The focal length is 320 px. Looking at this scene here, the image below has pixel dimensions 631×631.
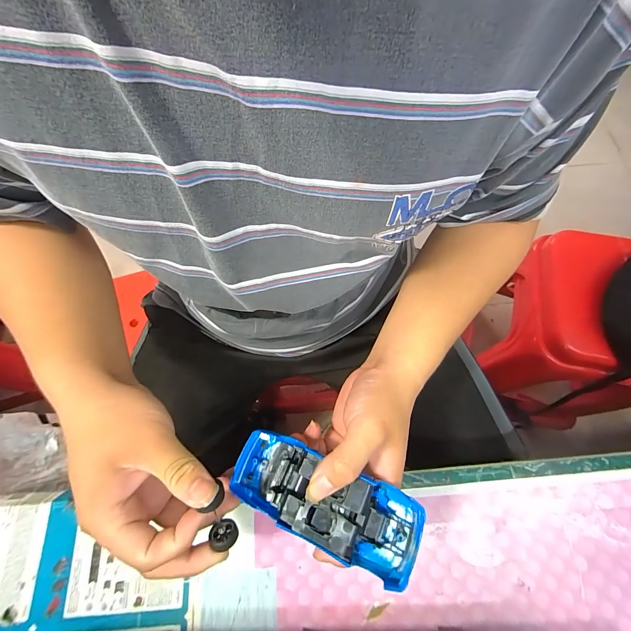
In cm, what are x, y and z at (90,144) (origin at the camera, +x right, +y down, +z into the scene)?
(-12.2, -9.3, 17.2)

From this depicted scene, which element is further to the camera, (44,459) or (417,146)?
(44,459)

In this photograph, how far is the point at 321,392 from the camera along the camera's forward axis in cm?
108.4

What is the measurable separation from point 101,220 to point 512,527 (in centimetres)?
44.9

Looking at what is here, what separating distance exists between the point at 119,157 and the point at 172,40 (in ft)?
0.226

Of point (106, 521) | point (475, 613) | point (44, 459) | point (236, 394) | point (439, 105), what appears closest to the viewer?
point (439, 105)

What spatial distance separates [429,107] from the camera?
6.66 inches

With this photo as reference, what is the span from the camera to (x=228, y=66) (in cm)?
14.4

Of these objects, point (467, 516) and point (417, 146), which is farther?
point (467, 516)

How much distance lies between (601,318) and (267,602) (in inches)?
28.15

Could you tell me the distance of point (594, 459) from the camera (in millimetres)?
330

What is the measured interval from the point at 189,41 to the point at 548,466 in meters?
0.451

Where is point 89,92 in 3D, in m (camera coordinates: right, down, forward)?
(-0.110, -0.108, 0.154)

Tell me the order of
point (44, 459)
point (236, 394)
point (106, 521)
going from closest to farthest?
point (106, 521), point (236, 394), point (44, 459)

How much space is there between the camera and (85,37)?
0.448ft

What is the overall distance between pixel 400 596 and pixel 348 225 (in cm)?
34.2

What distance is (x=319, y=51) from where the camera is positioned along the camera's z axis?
0.146 metres

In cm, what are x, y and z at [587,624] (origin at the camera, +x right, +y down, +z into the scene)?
(24.9, 28.4, 29.0)

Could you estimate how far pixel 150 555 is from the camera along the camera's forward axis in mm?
193

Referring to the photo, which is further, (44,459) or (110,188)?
(44,459)

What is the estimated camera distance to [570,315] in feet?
1.985

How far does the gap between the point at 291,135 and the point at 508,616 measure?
435 mm

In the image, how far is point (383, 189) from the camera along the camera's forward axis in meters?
0.203
